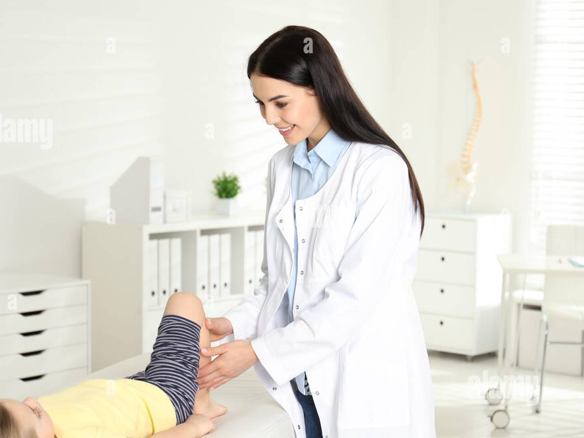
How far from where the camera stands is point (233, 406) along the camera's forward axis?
6.62ft

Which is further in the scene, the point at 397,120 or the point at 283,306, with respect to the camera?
the point at 397,120

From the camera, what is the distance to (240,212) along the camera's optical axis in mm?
4657

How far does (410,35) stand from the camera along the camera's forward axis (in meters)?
5.63

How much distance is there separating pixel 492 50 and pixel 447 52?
0.94 ft

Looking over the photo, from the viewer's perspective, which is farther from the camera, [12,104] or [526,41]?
[526,41]

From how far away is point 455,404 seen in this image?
13.7 feet

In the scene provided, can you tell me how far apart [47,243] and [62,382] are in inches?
26.5

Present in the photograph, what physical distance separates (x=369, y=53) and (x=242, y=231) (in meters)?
1.77

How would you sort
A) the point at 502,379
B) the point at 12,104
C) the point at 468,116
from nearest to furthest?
the point at 12,104
the point at 502,379
the point at 468,116

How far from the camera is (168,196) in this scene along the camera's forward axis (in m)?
3.95

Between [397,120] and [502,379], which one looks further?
[397,120]

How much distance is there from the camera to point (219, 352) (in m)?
1.76

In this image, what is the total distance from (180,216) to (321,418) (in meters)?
2.34

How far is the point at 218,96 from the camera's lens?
4.63 metres

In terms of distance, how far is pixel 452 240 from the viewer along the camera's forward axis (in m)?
4.98

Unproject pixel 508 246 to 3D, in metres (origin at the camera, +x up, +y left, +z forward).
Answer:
(-0.16, -1.25, 5.29)

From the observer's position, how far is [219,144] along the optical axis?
4650 millimetres

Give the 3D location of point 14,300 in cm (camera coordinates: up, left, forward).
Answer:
(-29, 98, 327)

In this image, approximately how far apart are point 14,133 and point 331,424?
2.35 m

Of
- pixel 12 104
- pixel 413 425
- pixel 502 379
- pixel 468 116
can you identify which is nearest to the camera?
pixel 413 425

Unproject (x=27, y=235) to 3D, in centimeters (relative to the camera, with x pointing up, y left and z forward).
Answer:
(-7, 107, 376)

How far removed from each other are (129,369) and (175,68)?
243cm
